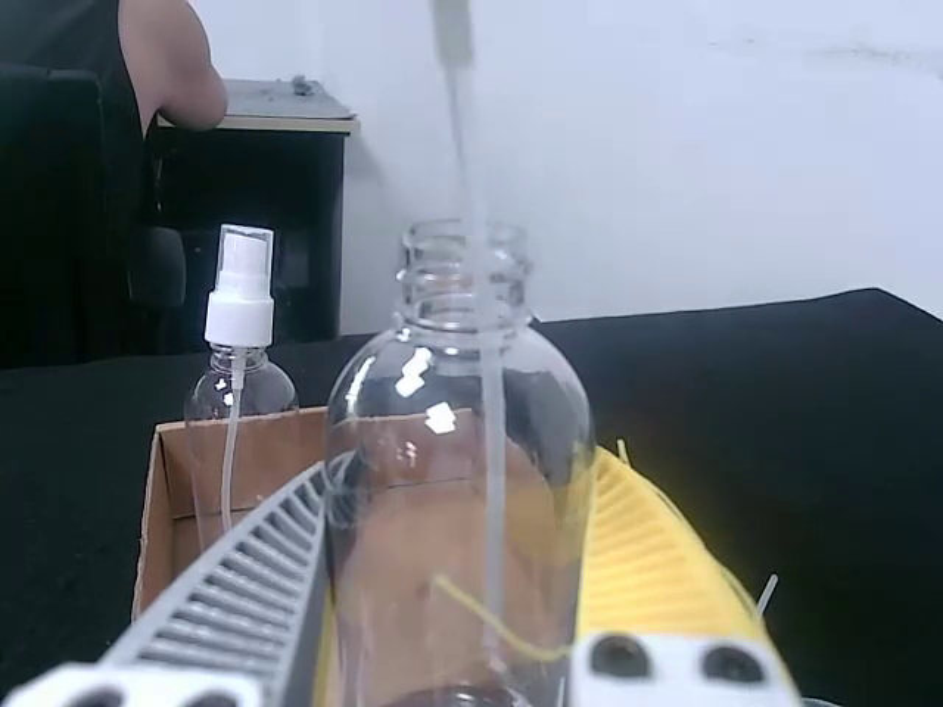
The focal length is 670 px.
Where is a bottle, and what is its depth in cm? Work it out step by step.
Position in the image: (423, 641)
Opposite edges: (326, 463), (591, 463)
Span in pixels = 591 - 326 = 265 px
True span ≈ 4.2 cm
Distance from the camera = focal length · true span / span in pixels = 670 · 4.2 / 265 = 10.6 cm
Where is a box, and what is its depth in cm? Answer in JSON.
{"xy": [168, 522], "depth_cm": 30.6}
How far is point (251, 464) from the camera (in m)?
0.26
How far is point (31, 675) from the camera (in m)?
0.25
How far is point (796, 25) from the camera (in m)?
0.76
